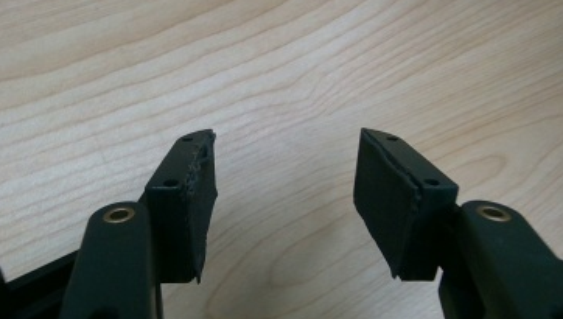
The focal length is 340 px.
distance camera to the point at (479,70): 15.6 centimetres.
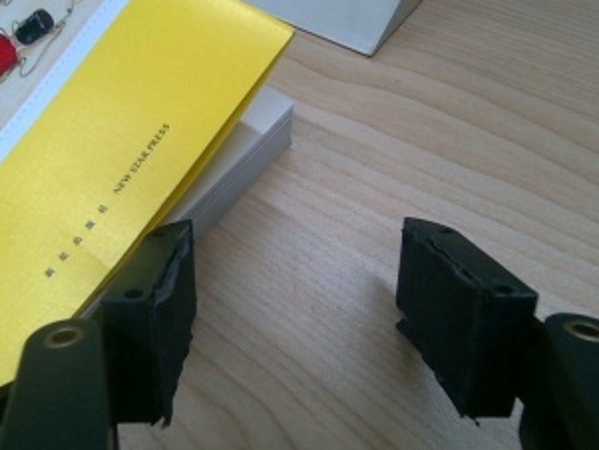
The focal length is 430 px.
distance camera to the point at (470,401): 7.3 centimetres.
